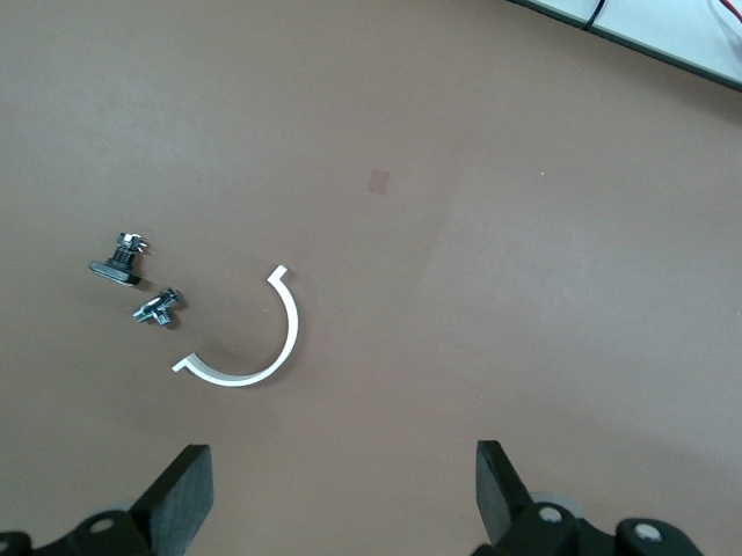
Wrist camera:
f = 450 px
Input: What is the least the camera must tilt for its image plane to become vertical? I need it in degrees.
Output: 88
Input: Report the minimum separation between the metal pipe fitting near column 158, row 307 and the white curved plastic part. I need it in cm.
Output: 4.8
